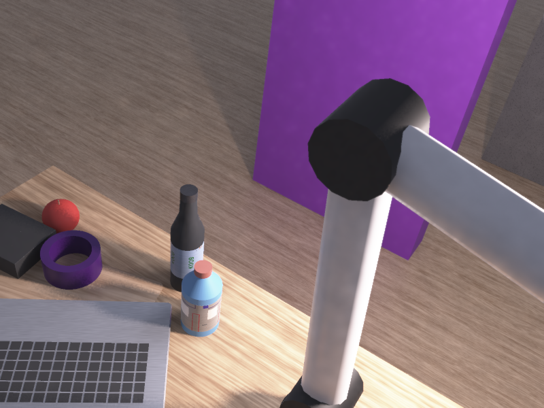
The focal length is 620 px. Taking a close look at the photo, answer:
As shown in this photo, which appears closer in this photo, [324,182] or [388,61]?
[324,182]

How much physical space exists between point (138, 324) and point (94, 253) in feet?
0.539

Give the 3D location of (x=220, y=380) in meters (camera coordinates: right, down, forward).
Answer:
(-0.086, 0.296, 1.032)

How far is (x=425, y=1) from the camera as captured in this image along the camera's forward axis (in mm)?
1764

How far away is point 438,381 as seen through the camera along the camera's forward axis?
194.0cm

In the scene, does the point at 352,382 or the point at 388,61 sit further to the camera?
the point at 388,61

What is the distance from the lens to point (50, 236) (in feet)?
3.869

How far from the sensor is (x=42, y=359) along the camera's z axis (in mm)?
1008

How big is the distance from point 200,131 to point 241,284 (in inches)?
66.10

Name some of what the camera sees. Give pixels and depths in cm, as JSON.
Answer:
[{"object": "laptop", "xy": [83, 353], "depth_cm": 102.4}, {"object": "bottle", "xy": [200, 300], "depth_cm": 102.3}]

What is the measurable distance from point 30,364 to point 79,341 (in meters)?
0.084

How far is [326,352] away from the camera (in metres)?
0.803

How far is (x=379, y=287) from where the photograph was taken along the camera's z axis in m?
2.202

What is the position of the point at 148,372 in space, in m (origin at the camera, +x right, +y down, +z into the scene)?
(-0.203, 0.277, 1.013)

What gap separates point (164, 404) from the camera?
0.976m

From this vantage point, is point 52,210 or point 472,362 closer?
point 52,210

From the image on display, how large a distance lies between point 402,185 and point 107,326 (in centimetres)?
67.5

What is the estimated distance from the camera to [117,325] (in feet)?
3.524
